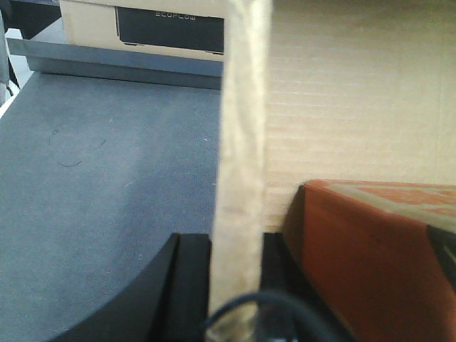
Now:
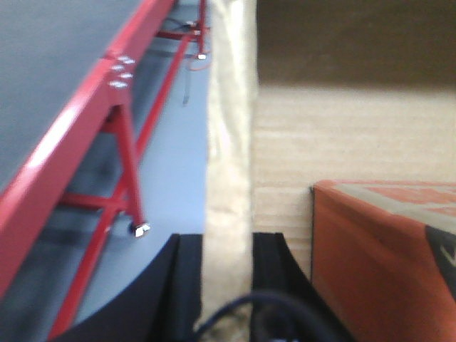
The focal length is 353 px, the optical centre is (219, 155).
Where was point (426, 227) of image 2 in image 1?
[427, 227]
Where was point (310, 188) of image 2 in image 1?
[300, 187]
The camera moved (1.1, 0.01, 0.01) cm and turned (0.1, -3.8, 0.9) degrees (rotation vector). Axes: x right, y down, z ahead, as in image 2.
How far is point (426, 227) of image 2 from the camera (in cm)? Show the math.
Same point in image 1: (427, 227)
Lens distortion: small
With the camera's turn undone = (427, 227) rotated by (-0.1, 3.8, -0.9) degrees = (461, 227)
Disparity in x = 461 - 426 = 35 px
Pixels from centre = 461 - 219 = 242 px
Depth = (focal length · move right - pixels from centre · move ahead) / disparity = (353 · 1.1 - 242 · 0.01) / 35 = (388.3 - 2.42) / 35 = 385.88 / 35 = 11.0 cm
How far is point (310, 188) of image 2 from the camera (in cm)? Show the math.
Same point in image 1: (300, 187)
Lens distortion: small
With the camera's turn undone = (300, 187) rotated by (-0.1, 3.8, -0.9) degrees = (326, 187)
Disparity in x = 326 - 310 = 16 px
Pixels from centre = 326 - 219 = 107 px
Depth = (focal length · move right - pixels from centre · move ahead) / disparity = (353 · 1.1 - 107 · 0.01) / 16 = (388.3 - 1.07) / 16 = 387.23 / 16 = 24.2 cm
